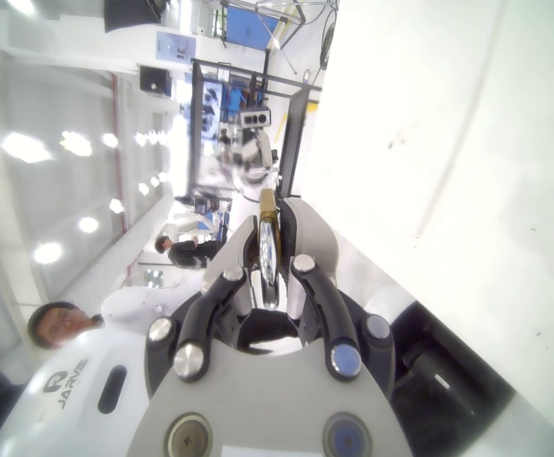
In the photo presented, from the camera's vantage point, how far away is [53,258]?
11.171 ft

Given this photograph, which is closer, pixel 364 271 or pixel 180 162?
pixel 364 271

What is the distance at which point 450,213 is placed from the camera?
23.8cm

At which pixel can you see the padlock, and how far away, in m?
[268, 230], 0.105 m

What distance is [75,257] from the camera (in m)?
3.88

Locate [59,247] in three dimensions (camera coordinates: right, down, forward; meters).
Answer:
(-3.795, 0.477, 3.527)

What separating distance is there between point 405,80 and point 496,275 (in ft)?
0.99

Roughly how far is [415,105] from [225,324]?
0.38 metres

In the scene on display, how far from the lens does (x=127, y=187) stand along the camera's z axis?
491.4 cm

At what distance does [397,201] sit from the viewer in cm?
31.7

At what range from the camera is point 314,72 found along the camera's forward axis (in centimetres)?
207.0

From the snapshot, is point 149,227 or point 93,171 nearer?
point 93,171

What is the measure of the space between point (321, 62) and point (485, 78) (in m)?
2.21

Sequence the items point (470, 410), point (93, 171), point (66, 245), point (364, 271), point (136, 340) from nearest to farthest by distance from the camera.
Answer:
point (136, 340)
point (470, 410)
point (364, 271)
point (66, 245)
point (93, 171)

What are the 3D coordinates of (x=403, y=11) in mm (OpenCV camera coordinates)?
(219, -347, 309)

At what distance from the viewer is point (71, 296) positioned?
3.71 metres

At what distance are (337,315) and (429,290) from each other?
0.27 m

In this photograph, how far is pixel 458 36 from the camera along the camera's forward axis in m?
0.23
